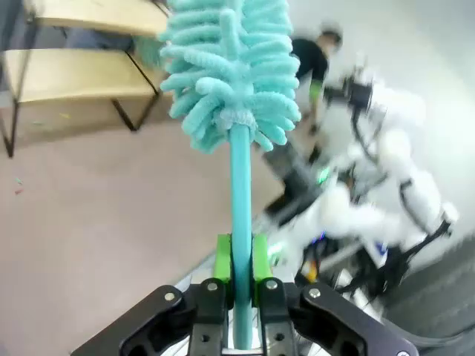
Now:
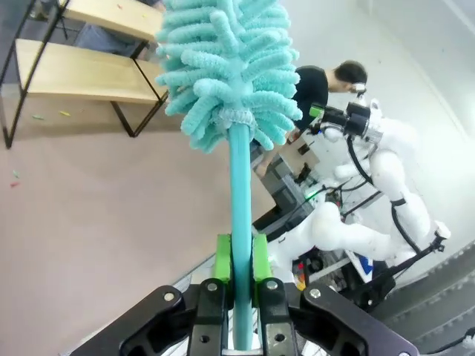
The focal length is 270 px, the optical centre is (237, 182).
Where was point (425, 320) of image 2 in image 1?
[441, 302]
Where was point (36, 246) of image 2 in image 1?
[41, 249]
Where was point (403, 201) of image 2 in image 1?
[410, 183]
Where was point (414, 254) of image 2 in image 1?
[423, 237]
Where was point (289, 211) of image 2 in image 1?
[300, 194]
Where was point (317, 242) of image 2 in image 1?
[326, 229]
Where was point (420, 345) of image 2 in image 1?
[434, 329]
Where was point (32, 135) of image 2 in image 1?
[32, 140]
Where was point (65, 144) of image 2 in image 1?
[66, 146]
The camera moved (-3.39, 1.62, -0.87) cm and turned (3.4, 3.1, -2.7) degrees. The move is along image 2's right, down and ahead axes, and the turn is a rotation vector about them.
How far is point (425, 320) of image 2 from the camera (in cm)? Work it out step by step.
In image 1: (441, 302)
Lens distortion: too large to triangulate
Estimated depth ≈ 229.4 cm
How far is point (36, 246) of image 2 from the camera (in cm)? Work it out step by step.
In image 1: (41, 249)
Lens distortion: too large to triangulate
Estimated depth ≈ 39.8 cm
